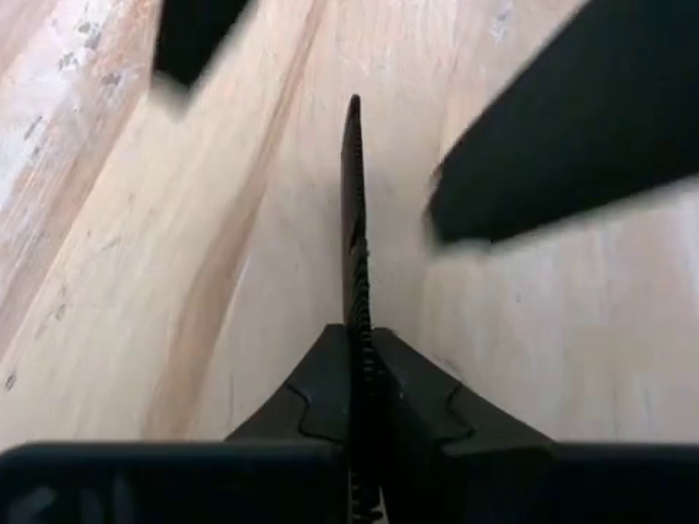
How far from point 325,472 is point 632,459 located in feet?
0.07

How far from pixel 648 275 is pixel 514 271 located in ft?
0.09

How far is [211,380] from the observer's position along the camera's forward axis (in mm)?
78

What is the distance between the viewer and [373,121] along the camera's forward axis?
0.10 meters

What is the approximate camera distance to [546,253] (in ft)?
0.31

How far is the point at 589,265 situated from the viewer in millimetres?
95

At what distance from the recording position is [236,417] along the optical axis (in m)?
0.08

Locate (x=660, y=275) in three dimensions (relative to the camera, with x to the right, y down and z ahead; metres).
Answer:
(0.060, 0.003, 0.096)

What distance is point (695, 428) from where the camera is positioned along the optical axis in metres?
0.09

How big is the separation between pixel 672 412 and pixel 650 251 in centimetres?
3.1

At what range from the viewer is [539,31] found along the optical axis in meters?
0.12

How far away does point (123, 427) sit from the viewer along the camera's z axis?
73mm

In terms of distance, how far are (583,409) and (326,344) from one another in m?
0.05

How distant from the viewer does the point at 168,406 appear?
75 mm

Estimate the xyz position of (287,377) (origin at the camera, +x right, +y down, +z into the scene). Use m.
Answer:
(-0.010, 0.019, 0.077)

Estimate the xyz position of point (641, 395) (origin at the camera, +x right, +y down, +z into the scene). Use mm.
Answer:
(51, 24, 87)

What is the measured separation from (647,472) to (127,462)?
3.8cm
